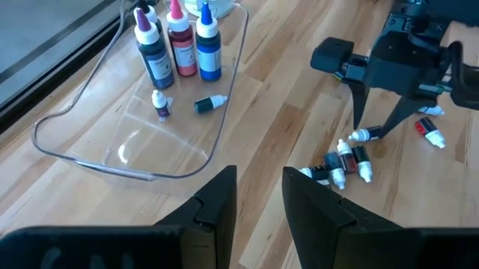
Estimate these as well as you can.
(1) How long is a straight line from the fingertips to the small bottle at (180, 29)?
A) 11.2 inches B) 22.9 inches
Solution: A) 11.2 inches
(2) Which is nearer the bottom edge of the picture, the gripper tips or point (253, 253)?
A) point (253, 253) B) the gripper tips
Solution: A) point (253, 253)
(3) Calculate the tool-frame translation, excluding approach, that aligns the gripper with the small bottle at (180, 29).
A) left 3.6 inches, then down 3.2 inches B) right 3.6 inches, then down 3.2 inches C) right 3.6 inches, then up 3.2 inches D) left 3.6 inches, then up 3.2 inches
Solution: D) left 3.6 inches, then up 3.2 inches
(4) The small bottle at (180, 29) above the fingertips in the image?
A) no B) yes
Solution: B) yes
